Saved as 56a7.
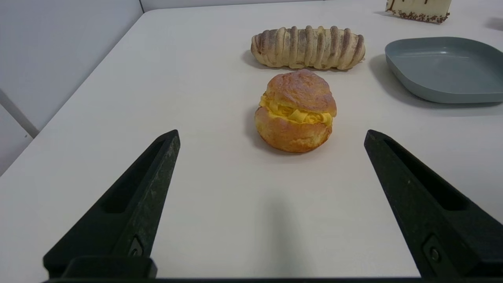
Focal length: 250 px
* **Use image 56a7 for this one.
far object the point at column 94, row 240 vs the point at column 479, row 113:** The point at column 479, row 113.
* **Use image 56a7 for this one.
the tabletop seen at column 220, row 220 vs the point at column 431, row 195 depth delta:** 113 mm.
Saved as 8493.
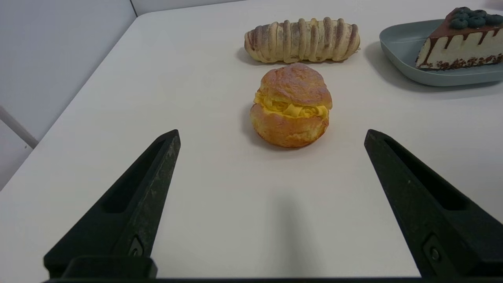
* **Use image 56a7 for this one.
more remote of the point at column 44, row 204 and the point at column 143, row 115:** The point at column 143, row 115.
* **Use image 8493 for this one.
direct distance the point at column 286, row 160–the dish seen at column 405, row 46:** 245 mm.
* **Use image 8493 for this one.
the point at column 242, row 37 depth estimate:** 420 mm.
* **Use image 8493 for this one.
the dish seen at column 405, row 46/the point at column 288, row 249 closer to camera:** The point at column 288, row 249.
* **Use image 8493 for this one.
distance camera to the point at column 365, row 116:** 255 mm.
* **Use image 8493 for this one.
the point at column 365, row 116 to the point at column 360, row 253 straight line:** 142 mm.
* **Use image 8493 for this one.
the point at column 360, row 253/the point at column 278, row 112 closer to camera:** The point at column 360, row 253.
